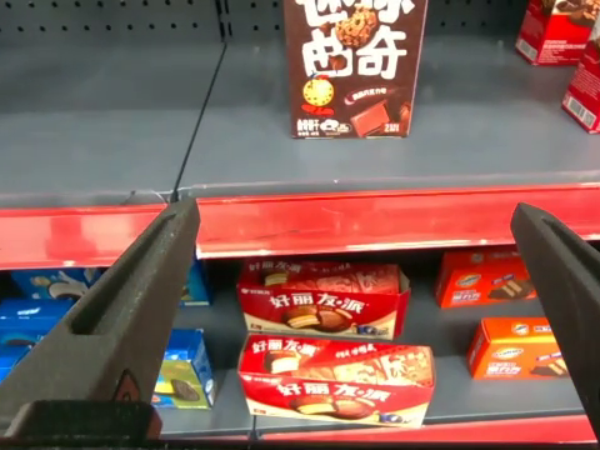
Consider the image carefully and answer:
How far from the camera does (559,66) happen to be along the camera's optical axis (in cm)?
40.5

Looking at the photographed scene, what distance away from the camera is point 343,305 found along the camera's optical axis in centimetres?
61.4

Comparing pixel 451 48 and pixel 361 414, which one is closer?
pixel 451 48

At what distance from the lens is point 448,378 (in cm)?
60.2

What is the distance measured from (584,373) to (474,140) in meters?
0.254

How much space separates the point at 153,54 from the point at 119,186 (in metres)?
0.262

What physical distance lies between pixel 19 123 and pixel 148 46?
19.4 centimetres

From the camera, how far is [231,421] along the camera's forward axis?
1.919 ft

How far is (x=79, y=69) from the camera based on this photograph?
45.3 cm

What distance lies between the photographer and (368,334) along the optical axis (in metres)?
0.648

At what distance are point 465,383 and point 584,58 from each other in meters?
0.467

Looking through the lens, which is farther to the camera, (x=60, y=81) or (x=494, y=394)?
(x=494, y=394)

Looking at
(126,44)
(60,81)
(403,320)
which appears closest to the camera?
(60,81)

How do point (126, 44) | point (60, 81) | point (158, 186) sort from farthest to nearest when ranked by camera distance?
point (126, 44) > point (60, 81) > point (158, 186)

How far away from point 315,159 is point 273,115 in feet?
0.269

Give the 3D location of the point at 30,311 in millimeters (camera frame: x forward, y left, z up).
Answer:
(580, 363, -118)

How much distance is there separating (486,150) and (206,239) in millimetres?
212

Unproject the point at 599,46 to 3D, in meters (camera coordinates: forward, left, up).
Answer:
(0.292, -0.226, 0.135)

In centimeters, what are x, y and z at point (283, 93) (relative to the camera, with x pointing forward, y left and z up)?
(38.9, 1.5, 12.5)

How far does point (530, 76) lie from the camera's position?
391 mm

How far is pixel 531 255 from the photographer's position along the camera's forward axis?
108 millimetres

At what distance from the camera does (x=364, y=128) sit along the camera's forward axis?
0.313 meters
